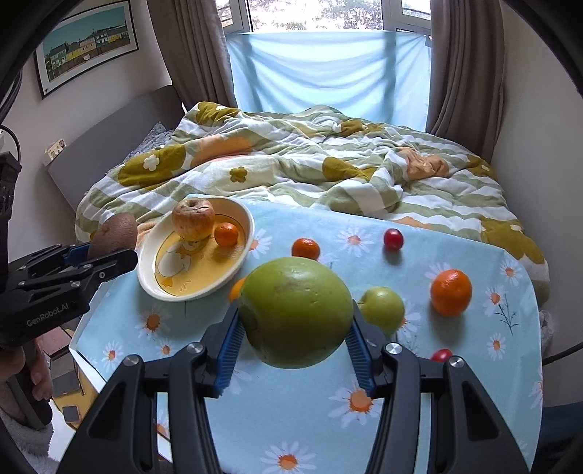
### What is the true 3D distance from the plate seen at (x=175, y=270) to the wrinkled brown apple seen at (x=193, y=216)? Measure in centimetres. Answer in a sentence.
The estimated distance from the wrinkled brown apple seen at (x=193, y=216) to the plate seen at (x=175, y=270) is 9.1 cm.

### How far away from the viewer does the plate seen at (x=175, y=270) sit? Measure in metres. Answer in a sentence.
The plate seen at (x=175, y=270) sits 0.314 m from the camera.

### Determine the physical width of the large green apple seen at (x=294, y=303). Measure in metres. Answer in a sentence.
To fit around the large green apple seen at (x=294, y=303), the fingers should spread 0.047 m.

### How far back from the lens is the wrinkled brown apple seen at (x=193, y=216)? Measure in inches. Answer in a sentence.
The camera is separated from the wrinkled brown apple seen at (x=193, y=216) by 11.8 in.

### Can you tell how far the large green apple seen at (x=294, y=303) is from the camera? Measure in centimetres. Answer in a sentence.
The camera is separated from the large green apple seen at (x=294, y=303) by 8.1 cm.

